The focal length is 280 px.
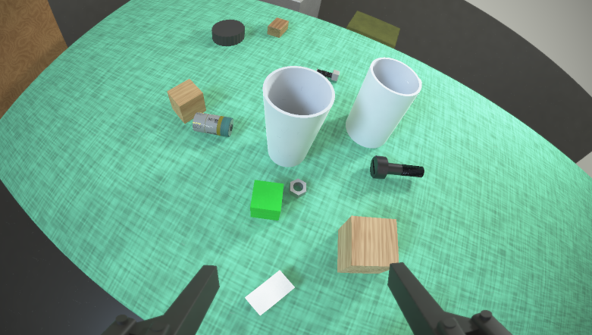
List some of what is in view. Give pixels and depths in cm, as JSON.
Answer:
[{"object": "cube", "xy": [266, 200], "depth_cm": 29.3}, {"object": "block", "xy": [270, 292], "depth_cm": 26.3}, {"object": "battery", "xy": [213, 124], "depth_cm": 34.1}, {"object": "cup", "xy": [298, 100], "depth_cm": 32.1}, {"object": "mug", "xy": [381, 101], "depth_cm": 30.8}, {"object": "bolt", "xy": [384, 168], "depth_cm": 33.9}]

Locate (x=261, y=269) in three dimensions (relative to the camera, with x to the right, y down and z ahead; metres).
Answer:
(-0.038, 0.111, 0.287)

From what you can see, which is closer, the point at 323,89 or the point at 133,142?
the point at 323,89

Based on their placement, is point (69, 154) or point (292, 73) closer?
point (292, 73)

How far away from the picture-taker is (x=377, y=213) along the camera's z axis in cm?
33.8

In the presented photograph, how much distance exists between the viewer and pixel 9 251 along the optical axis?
89.2cm

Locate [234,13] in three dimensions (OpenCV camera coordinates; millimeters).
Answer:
(-130, -324, 514)

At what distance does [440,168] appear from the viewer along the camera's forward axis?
0.387 meters

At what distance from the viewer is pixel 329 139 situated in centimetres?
38.3

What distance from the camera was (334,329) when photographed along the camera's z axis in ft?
0.866

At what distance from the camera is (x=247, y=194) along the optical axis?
32.8 centimetres

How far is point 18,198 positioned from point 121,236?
0.210 m

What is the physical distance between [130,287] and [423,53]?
251.8cm

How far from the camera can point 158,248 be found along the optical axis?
0.918 feet

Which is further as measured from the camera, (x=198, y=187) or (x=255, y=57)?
(x=255, y=57)

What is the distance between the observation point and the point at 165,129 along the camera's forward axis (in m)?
0.356

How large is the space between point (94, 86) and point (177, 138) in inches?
8.49

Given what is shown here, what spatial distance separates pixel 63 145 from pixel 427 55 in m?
2.501
